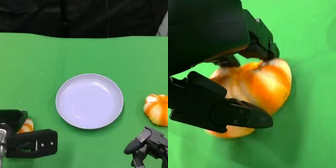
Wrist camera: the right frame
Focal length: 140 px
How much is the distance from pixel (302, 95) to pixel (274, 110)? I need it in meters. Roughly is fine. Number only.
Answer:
0.04
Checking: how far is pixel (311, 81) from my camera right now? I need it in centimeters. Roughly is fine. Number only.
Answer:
16
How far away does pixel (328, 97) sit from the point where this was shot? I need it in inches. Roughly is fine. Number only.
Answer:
6
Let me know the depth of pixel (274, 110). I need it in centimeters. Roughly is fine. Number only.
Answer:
15
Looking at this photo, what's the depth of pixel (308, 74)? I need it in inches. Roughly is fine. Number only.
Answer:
7
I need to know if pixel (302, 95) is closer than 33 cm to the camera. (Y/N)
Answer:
Y
